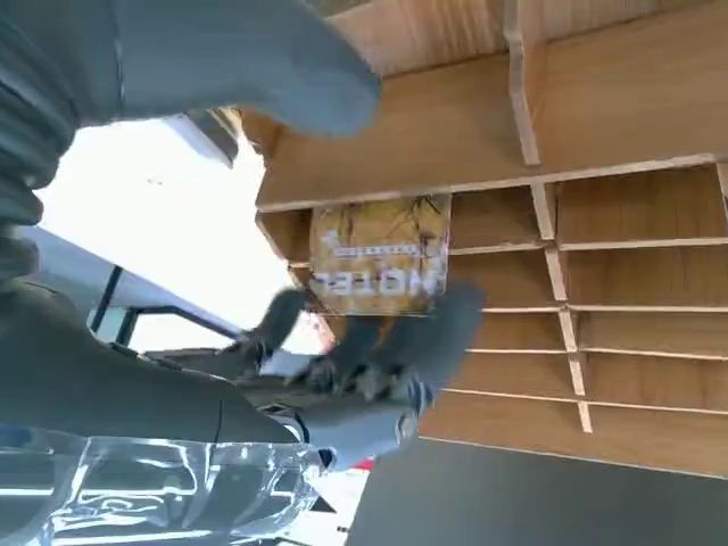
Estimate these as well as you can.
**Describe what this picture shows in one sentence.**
A dark grey robotic hand with its fingers spread is near a tan printed item, in front of a brown unit divided into compartments.

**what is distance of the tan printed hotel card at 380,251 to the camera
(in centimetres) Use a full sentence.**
The tan printed hotel card at 380,251 appears at a camera distance of 15.3 cm.

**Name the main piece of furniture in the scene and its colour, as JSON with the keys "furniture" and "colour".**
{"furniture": "shelving unit with compartments", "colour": "brown"}

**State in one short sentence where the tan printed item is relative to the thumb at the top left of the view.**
The tan printed item is below and to the right of the thumb.

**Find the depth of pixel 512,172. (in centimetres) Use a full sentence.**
The distance from the camera to pixel 512,172 comes out to 13.1 cm.

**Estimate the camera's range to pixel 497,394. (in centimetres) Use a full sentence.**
The image puts pixel 497,394 at a depth of 20.1 cm.

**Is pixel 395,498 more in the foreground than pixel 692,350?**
No.

